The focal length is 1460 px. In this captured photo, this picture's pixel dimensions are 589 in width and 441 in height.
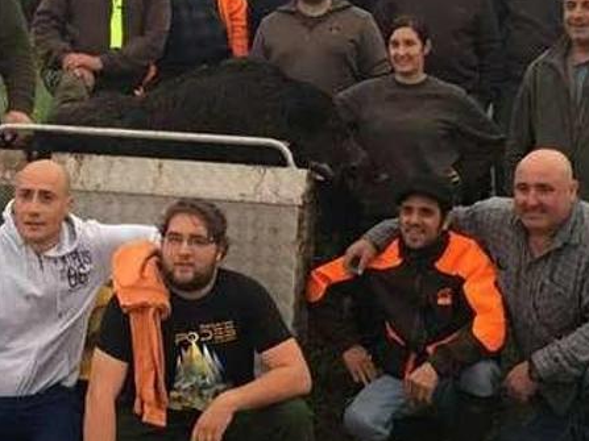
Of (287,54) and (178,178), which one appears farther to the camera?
(287,54)

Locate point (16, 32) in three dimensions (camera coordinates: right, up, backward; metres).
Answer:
(-1.27, 0.86, -6.60)

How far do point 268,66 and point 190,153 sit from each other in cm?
67

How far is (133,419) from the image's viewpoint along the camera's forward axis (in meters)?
4.59

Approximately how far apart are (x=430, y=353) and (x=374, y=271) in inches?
14.0

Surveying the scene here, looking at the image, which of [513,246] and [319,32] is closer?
[513,246]

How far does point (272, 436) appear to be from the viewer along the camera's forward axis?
4.56 meters

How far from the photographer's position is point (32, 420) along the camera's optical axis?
15.2 feet

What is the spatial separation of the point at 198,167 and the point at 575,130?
1662 mm

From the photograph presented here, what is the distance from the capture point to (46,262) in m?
4.73

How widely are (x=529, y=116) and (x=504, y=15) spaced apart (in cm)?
131

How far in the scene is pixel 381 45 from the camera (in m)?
6.64

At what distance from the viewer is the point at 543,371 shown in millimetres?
5193

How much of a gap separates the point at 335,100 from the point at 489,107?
4.64ft

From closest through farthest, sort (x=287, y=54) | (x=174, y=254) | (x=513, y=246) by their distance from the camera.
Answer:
1. (x=174, y=254)
2. (x=513, y=246)
3. (x=287, y=54)

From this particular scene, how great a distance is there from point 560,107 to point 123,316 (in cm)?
232

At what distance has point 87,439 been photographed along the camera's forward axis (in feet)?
14.6

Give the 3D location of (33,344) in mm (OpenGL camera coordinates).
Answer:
(-852, -404, -4722)

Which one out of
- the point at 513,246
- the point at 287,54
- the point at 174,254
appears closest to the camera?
the point at 174,254

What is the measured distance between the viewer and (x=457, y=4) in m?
6.94

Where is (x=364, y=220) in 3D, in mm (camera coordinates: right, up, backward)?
(292, 0, -6149)

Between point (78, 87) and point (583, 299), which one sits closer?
point (583, 299)

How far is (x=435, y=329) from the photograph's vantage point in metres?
5.27
